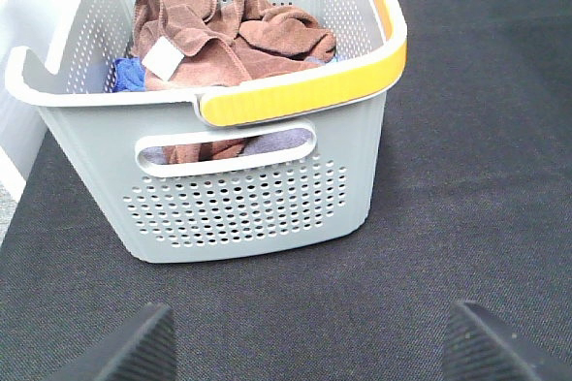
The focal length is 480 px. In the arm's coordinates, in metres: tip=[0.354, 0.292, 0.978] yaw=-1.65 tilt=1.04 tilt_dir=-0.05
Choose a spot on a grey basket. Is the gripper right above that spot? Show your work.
Grey basket: pixel (241, 199)
Spot straight below the gripper: below the picture
Offset right in the picture ≈ -0.056 m
Offset up in the picture ≈ 0.189 m
Picture right, in the arm's axes = (cos(yaw), sin(yaw)) = (cos(-1.65), sin(-1.65)) = (-0.079, -0.997)
Picture up, in the arm's axes = (-sin(yaw), cos(yaw)) = (0.997, -0.079)
Move = offset right × picture right + offset up × picture up = -0.056 × (-0.079, -0.997) + 0.189 × (0.997, -0.079) = (0.193, 0.041) m
Target = tip + move = (0.354, 0.292) + (0.193, 0.041) = (0.547, 0.333) m
Length of the move = √(0.193² + 0.041²) = 0.197 m
Lined up (within 0.02 m)? 0.197 ≥ 0.02, so no
